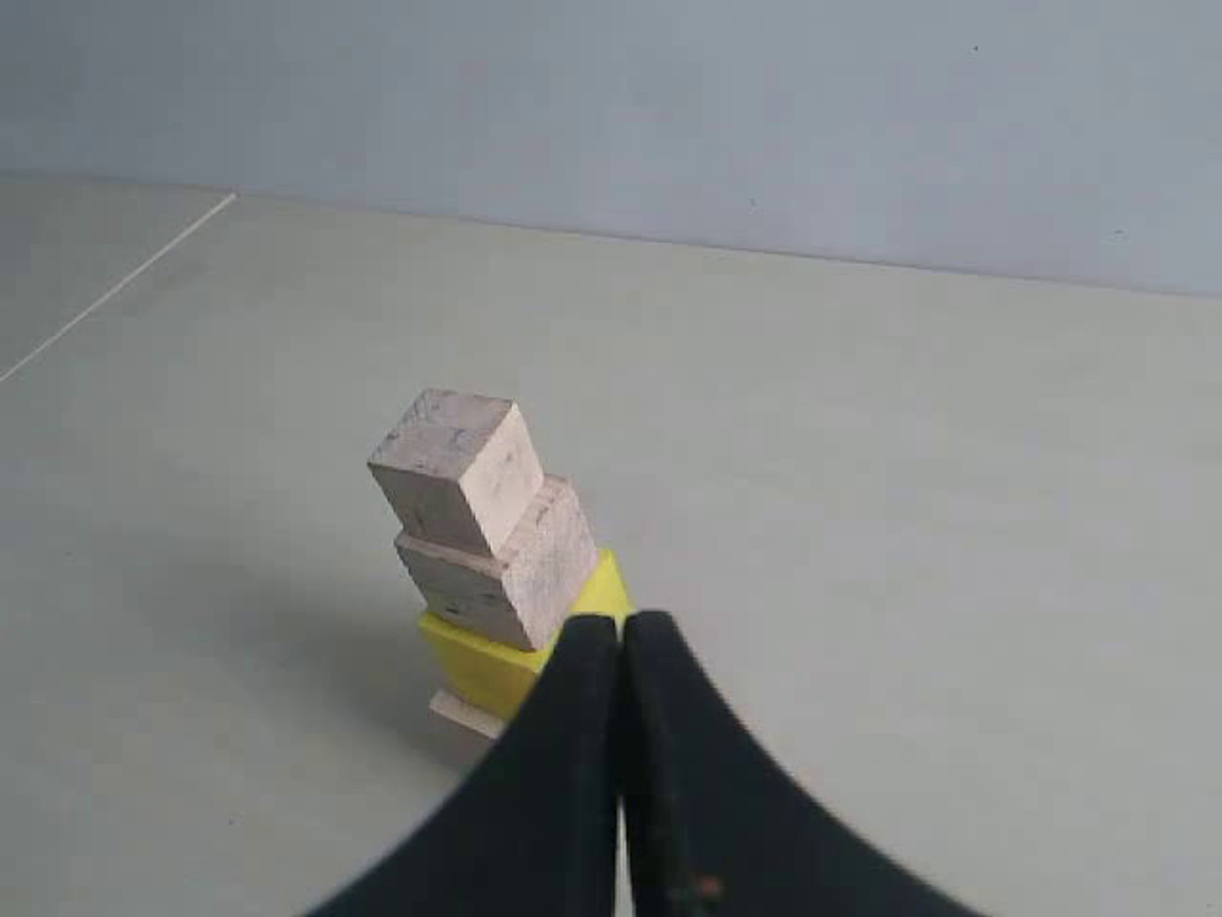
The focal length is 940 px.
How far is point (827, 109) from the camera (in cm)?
64.3
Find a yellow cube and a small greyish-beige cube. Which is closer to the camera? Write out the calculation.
Yellow cube: pixel (489, 673), depth ≈ 37.8 cm
Small greyish-beige cube: pixel (455, 469), depth ≈ 31.0 cm
Depths: 31.0 < 37.8
Answer: small greyish-beige cube
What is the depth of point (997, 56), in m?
0.569
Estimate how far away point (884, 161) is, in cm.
65.2
